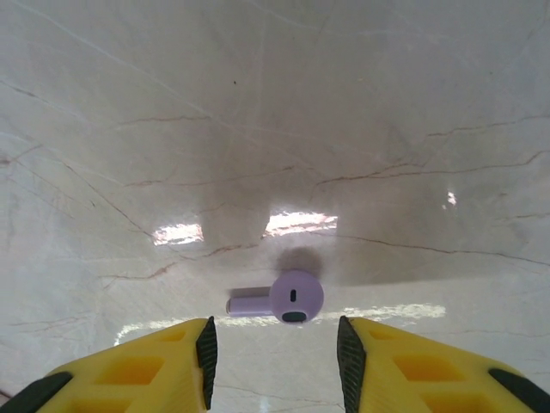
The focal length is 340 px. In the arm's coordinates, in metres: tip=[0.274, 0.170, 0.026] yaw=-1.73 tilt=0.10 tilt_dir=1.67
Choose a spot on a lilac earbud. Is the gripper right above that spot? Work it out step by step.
Lilac earbud: pixel (295, 298)
Going straight down, the gripper lands at: (278, 315)
Error right in the picture ≈ 0.004 m
Error up in the picture ≈ 0.005 m
Picture right, in the arm's axes = (cos(yaw), sin(yaw)) = (cos(-1.73), sin(-1.73)) = (-0.159, -0.987)
Picture up, in the arm's axes = (-sin(yaw), cos(yaw)) = (0.987, -0.159)
Move = error right × picture right + error up × picture up = 0.004 × (-0.159, -0.987) + 0.005 × (0.987, -0.159) = (0.004, -0.005) m
New position = tip + move = (0.274, 0.170) + (0.004, -0.005) = (0.278, 0.165) m
Length of the move = √(0.004² + (-0.005)²) = 0.006 m
Lined up (within 0.02 m)? 0.006 < 0.02, so yes
